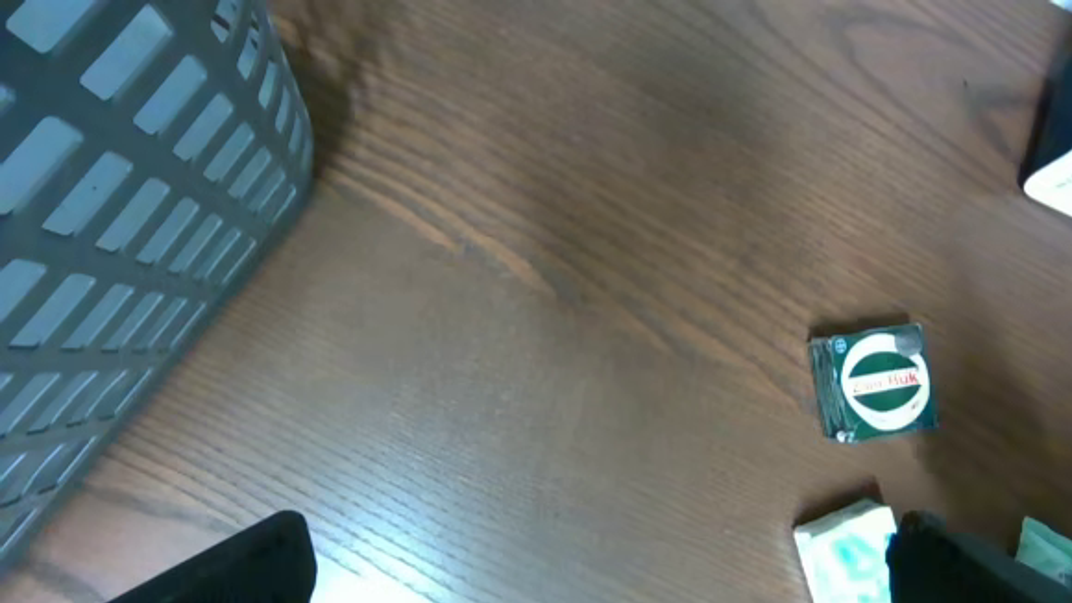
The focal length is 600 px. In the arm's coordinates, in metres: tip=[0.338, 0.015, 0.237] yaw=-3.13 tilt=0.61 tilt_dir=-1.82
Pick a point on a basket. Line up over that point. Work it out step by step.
Basket: at (130, 204)
Where the gripper would land: (515, 453)
Offset right in the picture ≈ -0.125 m
Offset up in the picture ≈ 0.083 m
Picture right, in the arm's axes = (cos(yaw), sin(yaw)) = (cos(-3.13), sin(-3.13)) = (-1.000, -0.012)
Picture up, in the arm's axes = (-sin(yaw), cos(yaw)) = (0.012, -1.000)
Move = offset right × picture right + offset up × picture up = -0.125 × (-1.000, -0.012) + 0.083 × (0.012, -1.000) = (0.126, -0.082) m
Target = tip + move = (0.338, 0.015) + (0.126, -0.082) = (0.464, -0.067) m
Length of the move = √(0.126² + (-0.082)²) = 0.150 m
Lined up already (within 0.02 m)? 0.150 ≥ 0.02, so no
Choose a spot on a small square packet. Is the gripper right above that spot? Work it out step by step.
Small square packet: at (875, 383)
Where the gripper would land: (515, 453)
Offset right in the picture ≈ 0.204 m
Offset up in the picture ≈ 0.041 m
Picture right, in the arm's axes = (cos(yaw), sin(yaw)) = (cos(-3.13), sin(-3.13)) = (-1.000, -0.012)
Picture up, in the arm's axes = (-sin(yaw), cos(yaw)) = (0.012, -1.000)
Move = offset right × picture right + offset up × picture up = 0.204 × (-1.000, -0.012) + 0.041 × (0.012, -1.000) = (-0.204, -0.043) m
Target = tip + move = (0.338, 0.015) + (-0.204, -0.043) = (0.134, -0.028) m
Length of the move = √((-0.204)² + (-0.043)²) = 0.208 m
Lined up (within 0.02 m)? 0.208 ≥ 0.02, so no
